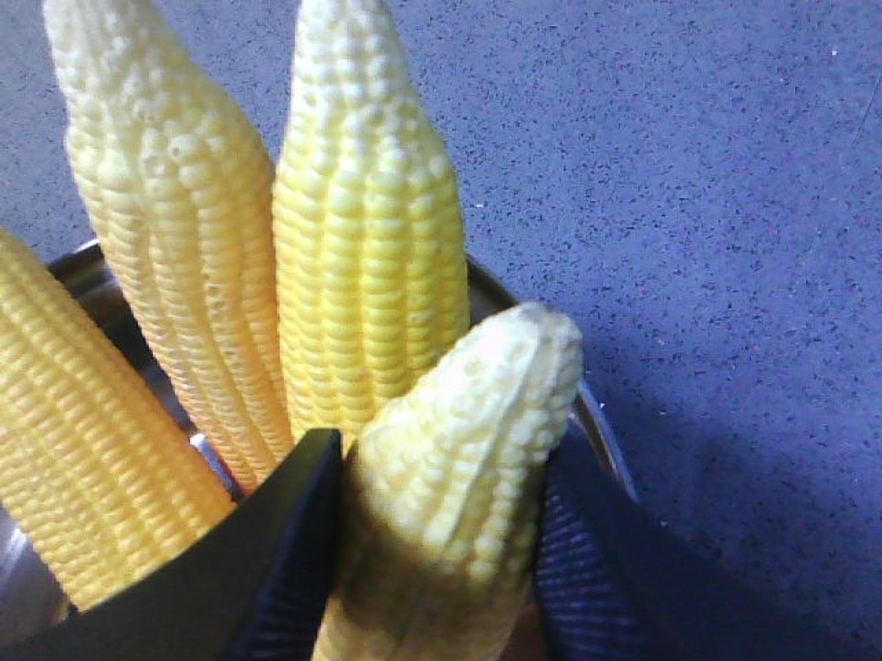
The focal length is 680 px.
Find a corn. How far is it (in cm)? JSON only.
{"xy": [443, 496], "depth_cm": 9.8}
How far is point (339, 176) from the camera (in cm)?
13.1
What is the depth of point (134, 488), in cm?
19.5
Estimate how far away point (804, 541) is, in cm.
25.7
